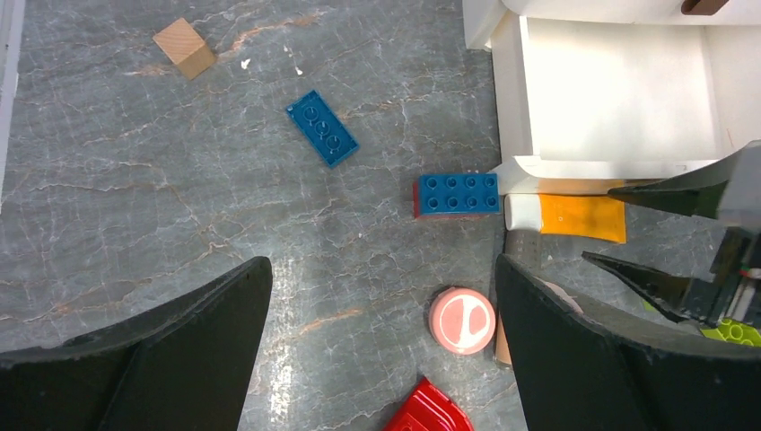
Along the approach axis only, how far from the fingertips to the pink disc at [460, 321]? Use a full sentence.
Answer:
The fingertips would draw level with the pink disc at [460, 321] after a forward move of 5.7 cm.
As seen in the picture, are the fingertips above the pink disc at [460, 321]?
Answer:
Yes.
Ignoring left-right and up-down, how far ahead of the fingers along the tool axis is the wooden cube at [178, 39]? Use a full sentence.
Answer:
The gripper's remaining advance to be level with the wooden cube at [178, 39] is 22.7 cm.
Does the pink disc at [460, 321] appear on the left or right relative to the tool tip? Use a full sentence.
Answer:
To line up with the pink disc at [460, 321], the gripper must shift right.
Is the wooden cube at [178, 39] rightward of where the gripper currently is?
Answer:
No.
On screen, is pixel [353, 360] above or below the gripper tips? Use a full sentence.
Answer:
In the picture, pixel [353, 360] is below the gripper tips.
